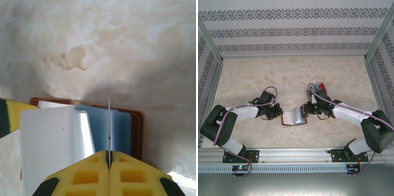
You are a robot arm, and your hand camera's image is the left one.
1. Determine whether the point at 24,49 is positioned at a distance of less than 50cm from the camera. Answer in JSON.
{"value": true}
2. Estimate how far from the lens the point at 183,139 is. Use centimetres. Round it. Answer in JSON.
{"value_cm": 12}
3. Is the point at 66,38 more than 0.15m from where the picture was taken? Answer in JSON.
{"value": true}
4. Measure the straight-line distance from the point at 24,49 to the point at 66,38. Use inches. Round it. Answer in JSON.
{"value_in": 4}
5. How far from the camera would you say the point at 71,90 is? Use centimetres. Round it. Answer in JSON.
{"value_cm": 19}
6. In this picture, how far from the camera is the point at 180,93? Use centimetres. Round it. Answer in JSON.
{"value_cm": 12}
